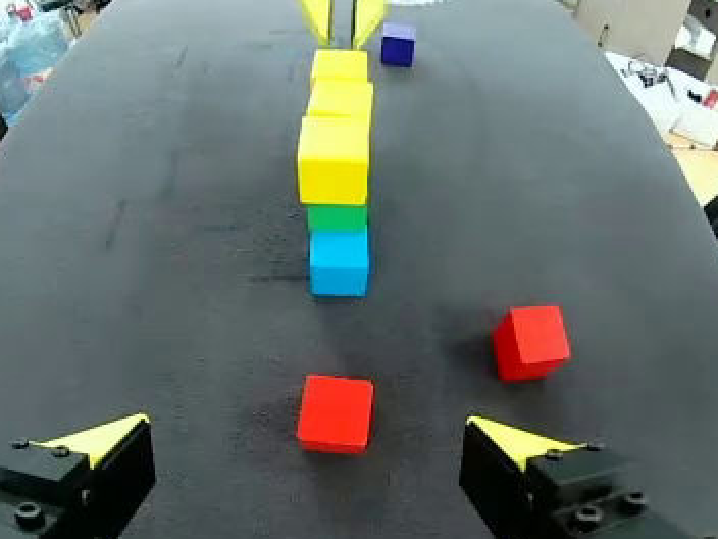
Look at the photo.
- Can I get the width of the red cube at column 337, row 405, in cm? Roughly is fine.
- about 3 cm
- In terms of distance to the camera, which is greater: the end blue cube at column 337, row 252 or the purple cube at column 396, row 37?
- the purple cube
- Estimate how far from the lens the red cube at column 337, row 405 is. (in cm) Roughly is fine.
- about 18 cm
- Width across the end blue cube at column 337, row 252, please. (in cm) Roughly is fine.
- about 3 cm
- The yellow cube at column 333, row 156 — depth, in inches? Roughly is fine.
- about 7 in
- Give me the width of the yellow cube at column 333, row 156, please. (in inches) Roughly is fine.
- about 1 in
